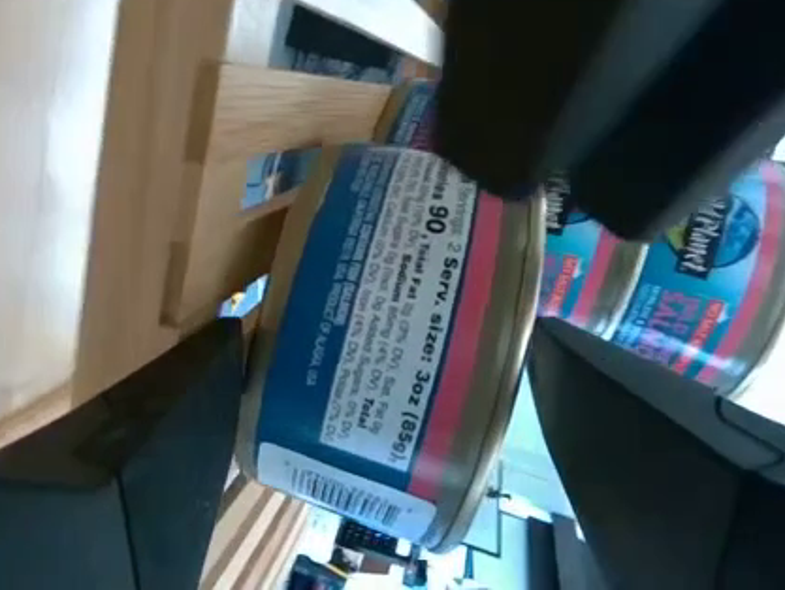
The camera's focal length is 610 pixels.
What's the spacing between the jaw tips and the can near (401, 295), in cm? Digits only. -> 1.5
